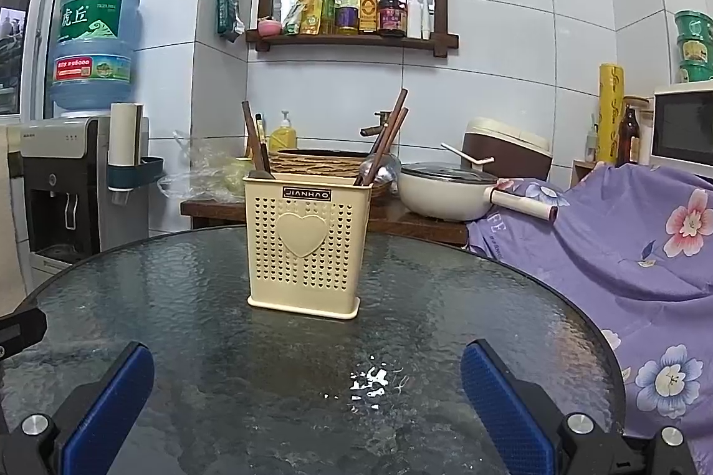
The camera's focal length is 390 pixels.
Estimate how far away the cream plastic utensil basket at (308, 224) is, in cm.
44.8
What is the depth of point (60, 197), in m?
0.953
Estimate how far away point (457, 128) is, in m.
1.275
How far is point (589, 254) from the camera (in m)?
0.684
